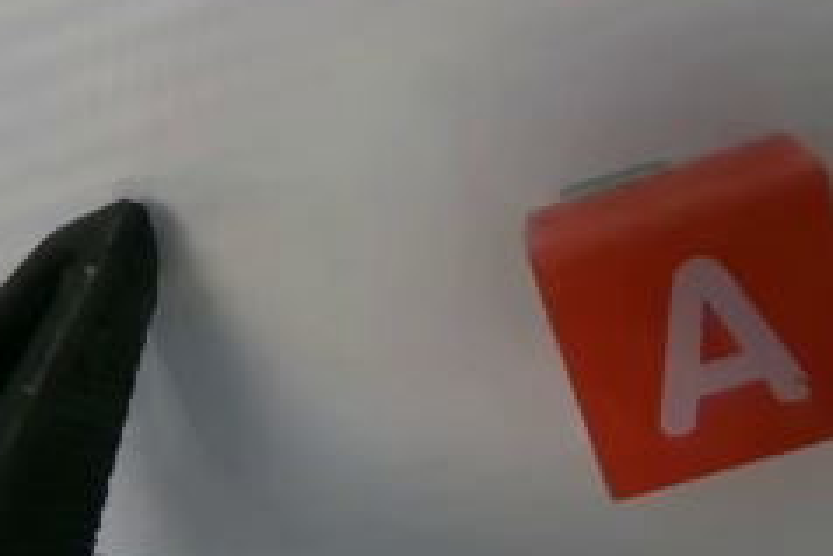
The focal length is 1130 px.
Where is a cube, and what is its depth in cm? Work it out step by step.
Location: (708, 323)
Endpoints: (665, 170), (748, 459)
Size in the image = sqrt((748 - 665)^2 + (459 - 170)^2) = 301 px
True size: about 3.0 cm
Depth = focal length * true size / size in the image = 1130 * 3.0 / 301 = 11.3 cm
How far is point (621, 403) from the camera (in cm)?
11.2
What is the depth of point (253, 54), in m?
0.117
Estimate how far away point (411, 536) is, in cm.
13.6
